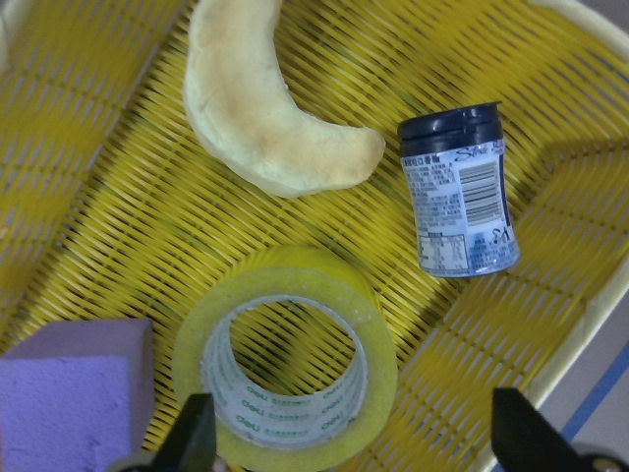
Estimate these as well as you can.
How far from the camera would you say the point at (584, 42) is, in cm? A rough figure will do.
19
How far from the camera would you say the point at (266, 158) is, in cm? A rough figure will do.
21
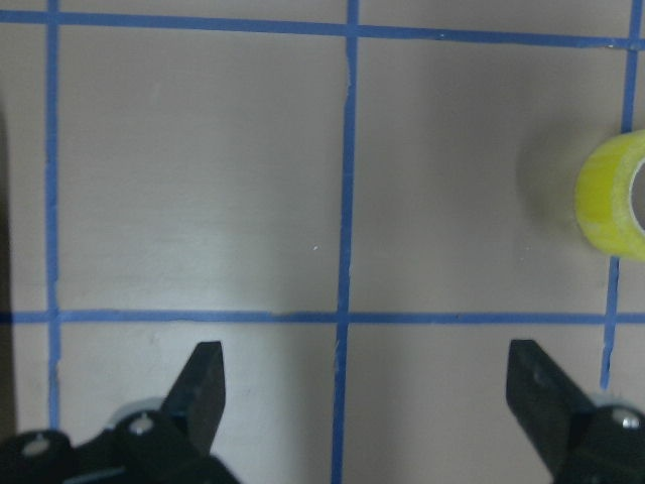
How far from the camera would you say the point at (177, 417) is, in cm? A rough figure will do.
11
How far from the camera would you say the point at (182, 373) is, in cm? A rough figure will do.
12
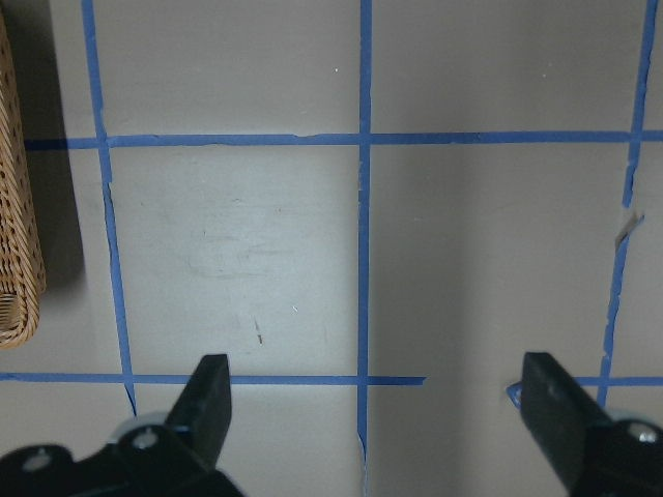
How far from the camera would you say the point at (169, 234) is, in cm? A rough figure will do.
46
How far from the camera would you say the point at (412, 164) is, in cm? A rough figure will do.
44
